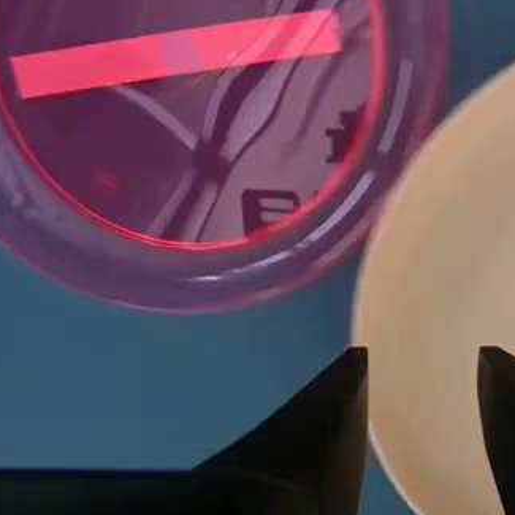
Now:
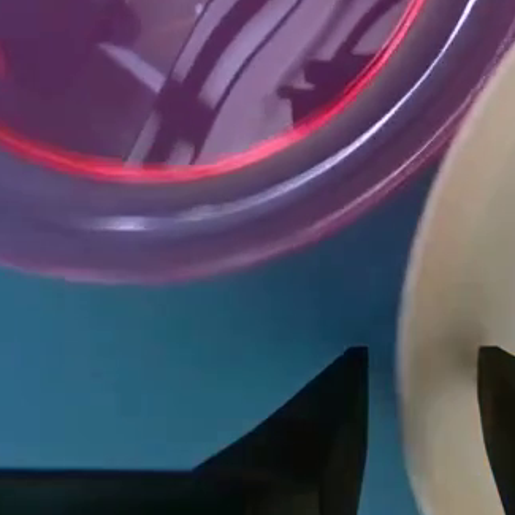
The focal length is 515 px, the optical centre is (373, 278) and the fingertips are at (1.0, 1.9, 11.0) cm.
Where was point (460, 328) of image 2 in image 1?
[393, 336]
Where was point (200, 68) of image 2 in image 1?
[219, 130]
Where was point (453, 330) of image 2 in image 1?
[389, 338]
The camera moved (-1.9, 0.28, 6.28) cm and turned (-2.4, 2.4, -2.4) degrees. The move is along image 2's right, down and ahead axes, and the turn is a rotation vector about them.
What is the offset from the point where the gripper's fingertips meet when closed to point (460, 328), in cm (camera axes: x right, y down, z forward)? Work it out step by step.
In image 1: (393, 336)
Lens distortion: small
With the camera's turn undone = (393, 336) rotated by (2.4, -2.4, 2.4) degrees = (369, 315)
Shift in x = 369 - 460 = -91 px
Pixels from centre = 369 - 373 = -4 px
Depth = (focal length * move right - pixels from centre * move ahead) / shift = (515 * (-1.9) - (-4) * 6.28) / (-91) = (-978.5 - (-25.12)) / (-91) = -953.38 / (-91) = 10.5 cm
Right of the camera = (x - centre x) * depth / focal length = (460 - 373) * 10.5 / 515 = 1.8 cm
Down from the camera = (y - centre y) * depth / focal length = (328 - 278) * 10.5 / 515 = 1.0 cm
Offset = (right, down, depth) - fingertips = (1.8, 1.0, 10.5) - (1.0, 1.9, 11.0) = (0.8, -0.9, -0.5) cm
Between the fingers? yes
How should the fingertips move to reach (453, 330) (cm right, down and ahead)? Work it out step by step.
In image 1: (389, 338)
Lens distortion: small
With the camera's turn undone = (389, 338) rotated by (2.4, -2.4, 2.4) degrees = (365, 316)
Shift in x = 365 - 453 = -88 px
Pixels from centre = 365 - 373 = -8 px
Depth = (focal length * move right - pixels from centre * move ahead) / shift = (515 * (-1.9) - (-8) * 6.28) / (-88) = (-978.5 - (-50.24)) / (-88) = -928.26 / (-88) = 10.5 cm
Right of the camera = (x - centre x) * depth / focal length = (453 - 373) * 10.5 / 515 = 1.6 cm
Down from the camera = (y - centre y) * depth / focal length = (330 - 278) * 10.5 / 515 = 1.1 cm
Offset = (right, down, depth) - fingertips = (1.6, 1.1, 10.5) - (1.0, 1.9, 11.0) = (0.6, -0.8, -0.5) cm
Between the fingers? yes
